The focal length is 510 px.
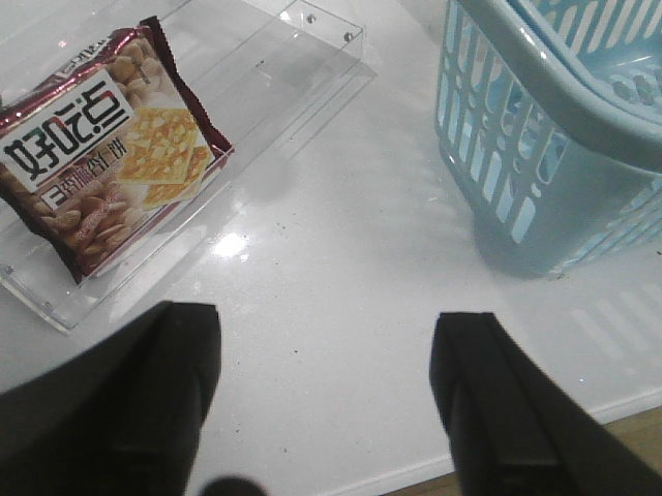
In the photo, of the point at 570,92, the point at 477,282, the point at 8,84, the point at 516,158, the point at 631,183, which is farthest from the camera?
the point at 8,84

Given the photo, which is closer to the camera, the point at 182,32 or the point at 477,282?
the point at 477,282

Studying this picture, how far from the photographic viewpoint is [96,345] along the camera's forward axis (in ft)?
0.29

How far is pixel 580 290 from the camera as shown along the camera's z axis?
0.36 meters

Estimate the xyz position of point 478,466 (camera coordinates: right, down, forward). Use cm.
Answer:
(2.3, 3.8, 8.0)

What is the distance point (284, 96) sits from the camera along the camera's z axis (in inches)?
18.39

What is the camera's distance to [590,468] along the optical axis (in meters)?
0.07

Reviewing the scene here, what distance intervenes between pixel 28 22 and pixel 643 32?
592 millimetres

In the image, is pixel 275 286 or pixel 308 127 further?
pixel 308 127

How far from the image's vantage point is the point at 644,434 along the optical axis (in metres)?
0.31

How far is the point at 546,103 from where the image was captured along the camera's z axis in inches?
8.71

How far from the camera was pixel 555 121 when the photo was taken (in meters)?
0.22

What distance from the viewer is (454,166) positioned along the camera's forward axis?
406 millimetres

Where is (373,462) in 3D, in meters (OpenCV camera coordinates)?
(0.025, 0.142, 0.305)

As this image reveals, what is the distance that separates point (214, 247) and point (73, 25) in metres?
0.31

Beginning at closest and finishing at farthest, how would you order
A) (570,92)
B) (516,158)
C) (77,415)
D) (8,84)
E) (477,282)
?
(77,415)
(570,92)
(516,158)
(477,282)
(8,84)

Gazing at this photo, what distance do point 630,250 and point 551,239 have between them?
0.10 meters

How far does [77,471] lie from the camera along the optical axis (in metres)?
0.07

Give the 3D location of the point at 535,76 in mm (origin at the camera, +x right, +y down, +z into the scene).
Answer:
(89, -65, 223)

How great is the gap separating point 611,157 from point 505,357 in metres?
0.15

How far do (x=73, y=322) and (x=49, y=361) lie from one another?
28 mm

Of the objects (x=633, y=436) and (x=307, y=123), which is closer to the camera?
(x=633, y=436)

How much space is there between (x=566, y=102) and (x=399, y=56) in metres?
0.30
